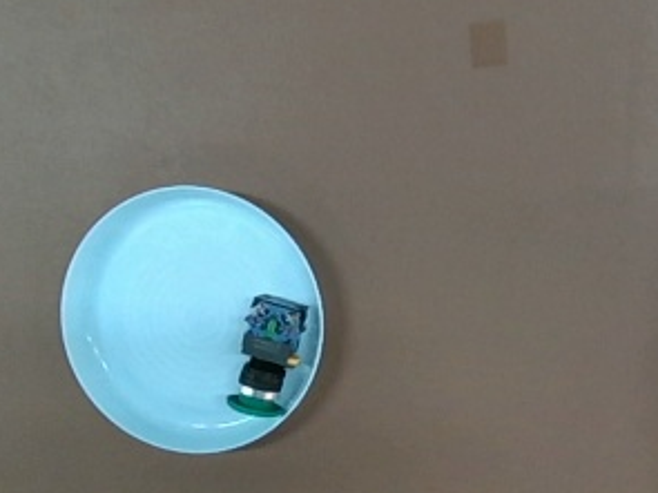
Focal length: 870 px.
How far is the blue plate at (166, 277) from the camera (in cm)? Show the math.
True size ≈ 18.3 cm
Edges: (191, 188), (191, 451)
Apparent size = 451 - 188 = 263 px
Depth = focal length × true size / apparent size = 870 × 18.3 / 263 = 60.5 cm
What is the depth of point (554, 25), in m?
0.567
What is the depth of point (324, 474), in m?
0.614
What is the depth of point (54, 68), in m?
0.599
